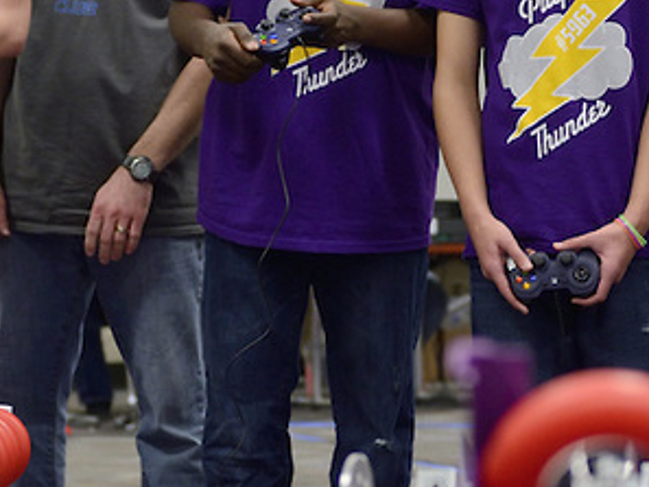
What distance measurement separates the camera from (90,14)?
2690 mm

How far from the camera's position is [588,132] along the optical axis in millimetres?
2176

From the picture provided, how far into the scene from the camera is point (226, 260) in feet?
7.64

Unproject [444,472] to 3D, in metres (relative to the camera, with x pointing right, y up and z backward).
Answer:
(0.08, -0.16, -1.21)

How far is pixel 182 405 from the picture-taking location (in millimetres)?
2659

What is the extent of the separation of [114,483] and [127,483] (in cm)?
4

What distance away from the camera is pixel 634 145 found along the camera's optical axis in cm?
220

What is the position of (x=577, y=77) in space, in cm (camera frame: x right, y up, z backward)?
(32, 21, -219)

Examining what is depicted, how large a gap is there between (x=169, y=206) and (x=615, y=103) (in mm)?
763

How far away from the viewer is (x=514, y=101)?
7.26ft

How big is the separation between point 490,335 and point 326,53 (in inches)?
17.3

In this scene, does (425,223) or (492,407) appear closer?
(492,407)

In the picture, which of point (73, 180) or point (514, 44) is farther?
point (73, 180)

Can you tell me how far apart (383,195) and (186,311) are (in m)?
0.50

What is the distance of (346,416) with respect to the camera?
90.8 inches

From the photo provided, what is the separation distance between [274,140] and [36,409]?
0.66 m

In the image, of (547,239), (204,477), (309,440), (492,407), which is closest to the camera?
(492,407)

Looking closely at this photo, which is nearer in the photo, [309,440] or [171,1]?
[171,1]

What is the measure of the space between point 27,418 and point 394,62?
829 mm

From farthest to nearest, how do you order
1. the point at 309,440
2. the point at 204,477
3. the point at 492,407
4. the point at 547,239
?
the point at 309,440 → the point at 204,477 → the point at 547,239 → the point at 492,407

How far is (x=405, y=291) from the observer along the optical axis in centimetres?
231

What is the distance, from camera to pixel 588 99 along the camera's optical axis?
2.18 metres

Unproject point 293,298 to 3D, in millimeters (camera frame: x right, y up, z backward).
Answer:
(-41, -72, -2329)
